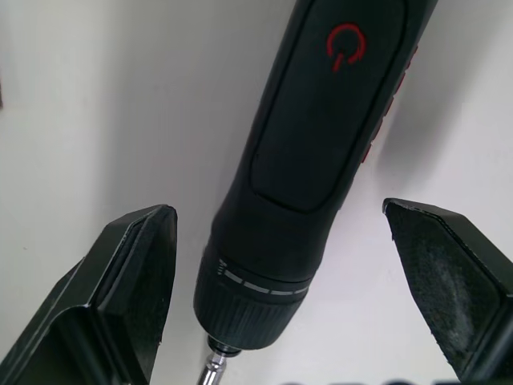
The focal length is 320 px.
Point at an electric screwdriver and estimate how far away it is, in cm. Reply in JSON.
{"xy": [346, 51], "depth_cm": 8.0}
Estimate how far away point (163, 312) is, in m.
0.086
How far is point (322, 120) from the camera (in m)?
0.085
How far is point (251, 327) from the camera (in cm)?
10.5
